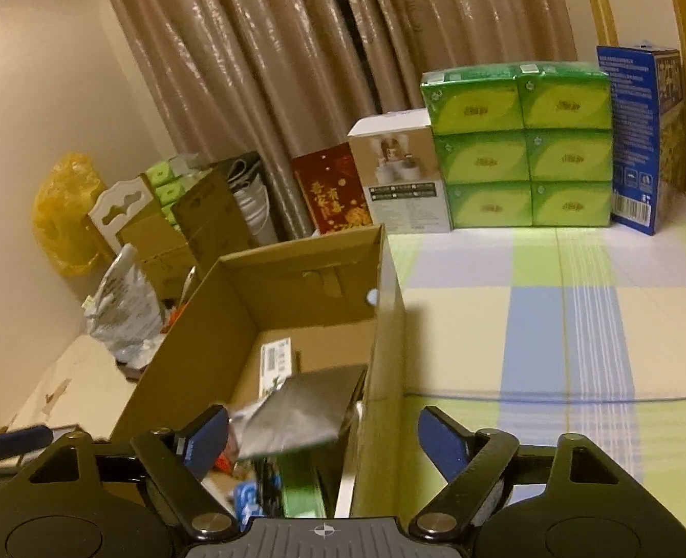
Which is the more distant of the spot at pixel (14, 206) and the spot at pixel (380, 448)? the spot at pixel (14, 206)
Estimate the real-world distance between the spot at pixel (380, 448) and the spot at pixel (508, 309). approximately 26.3 cm
How far away does the spot at pixel (350, 42) sit from the point where this was shot? approximately 125.2 cm
How far back from the lens is the spot at pixel (545, 259)? approximately 48.2 cm
If I drew a straight line from the spot at pixel (14, 206) to the spot at pixel (451, 547), how long would it be? approximately 170.5 cm
What is the depth value of the spot at pixel (451, 547)? approximately 4.8 cm
does the spot at pixel (508, 309) sit closer to the lens than the spot at pixel (226, 85) does
(yes/no) yes
